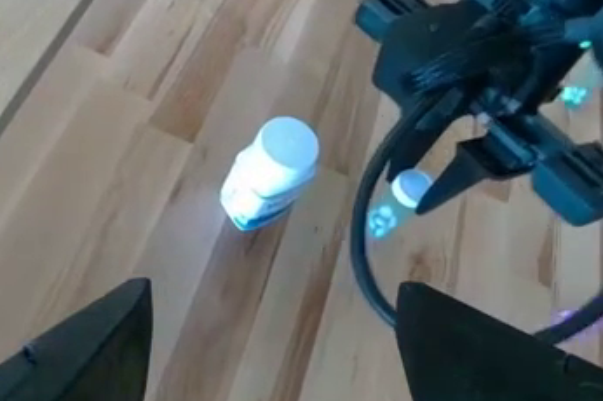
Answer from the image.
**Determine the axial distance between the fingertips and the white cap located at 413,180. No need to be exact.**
about 0.25 m

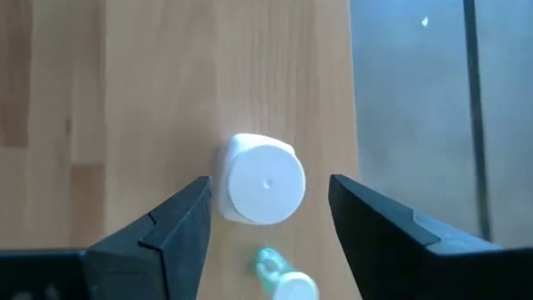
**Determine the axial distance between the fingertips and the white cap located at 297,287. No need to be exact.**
about 0.03 m

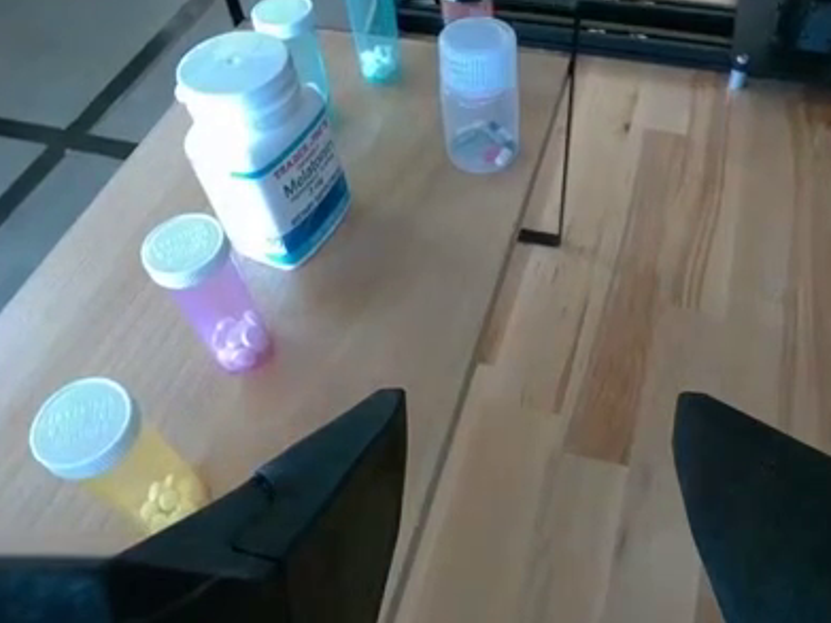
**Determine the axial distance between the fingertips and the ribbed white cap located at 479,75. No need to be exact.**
about 0.19 m

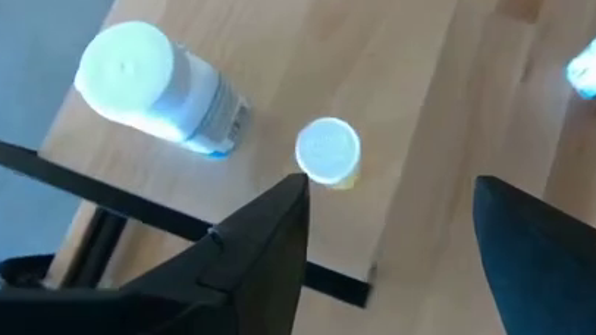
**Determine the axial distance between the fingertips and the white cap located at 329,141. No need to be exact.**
about 0.08 m

